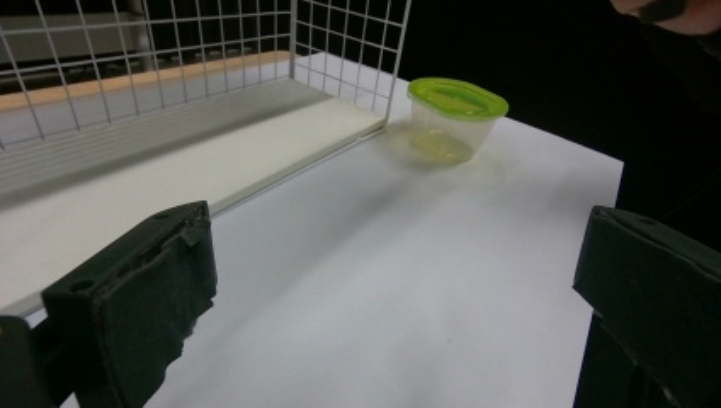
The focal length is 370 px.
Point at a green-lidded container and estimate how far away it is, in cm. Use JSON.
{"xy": [459, 109], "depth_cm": 37.5}
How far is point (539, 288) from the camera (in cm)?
26.4
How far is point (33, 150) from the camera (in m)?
0.284
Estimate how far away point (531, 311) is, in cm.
24.6
